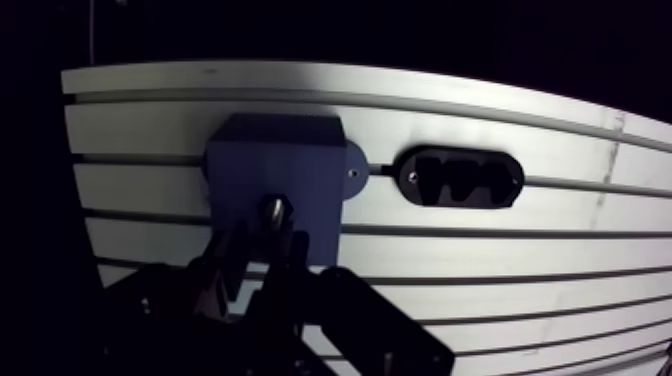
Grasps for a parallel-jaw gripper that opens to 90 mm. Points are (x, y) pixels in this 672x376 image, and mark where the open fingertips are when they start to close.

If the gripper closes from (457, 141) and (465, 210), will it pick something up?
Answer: Yes

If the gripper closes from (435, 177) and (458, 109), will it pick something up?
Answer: No

